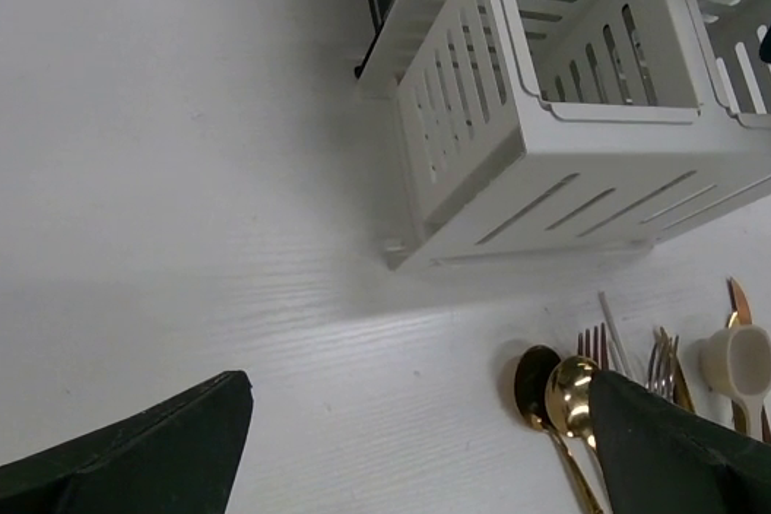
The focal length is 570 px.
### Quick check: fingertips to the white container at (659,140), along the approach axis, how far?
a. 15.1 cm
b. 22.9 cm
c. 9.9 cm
c.

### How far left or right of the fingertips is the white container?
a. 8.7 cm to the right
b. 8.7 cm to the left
a.

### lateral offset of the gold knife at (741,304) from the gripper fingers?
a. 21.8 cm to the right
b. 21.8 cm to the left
a.

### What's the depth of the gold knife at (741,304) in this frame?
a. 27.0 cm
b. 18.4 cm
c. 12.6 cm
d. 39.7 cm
d.

